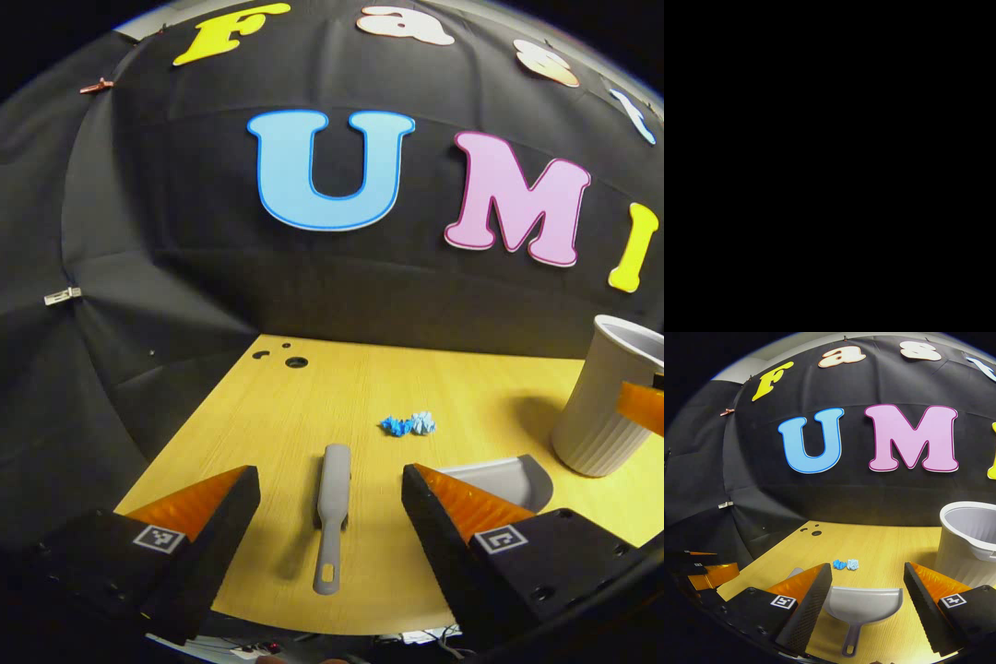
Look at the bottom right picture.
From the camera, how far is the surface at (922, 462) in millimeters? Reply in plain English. About 466 millimetres from the camera.
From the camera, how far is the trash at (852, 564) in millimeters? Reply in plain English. About 429 millimetres from the camera.
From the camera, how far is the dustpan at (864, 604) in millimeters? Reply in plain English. About 269 millimetres from the camera.
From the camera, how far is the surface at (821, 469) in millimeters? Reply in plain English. About 646 millimetres from the camera.
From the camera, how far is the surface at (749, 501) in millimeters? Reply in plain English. About 794 millimetres from the camera.
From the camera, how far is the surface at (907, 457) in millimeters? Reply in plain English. About 485 millimetres from the camera.
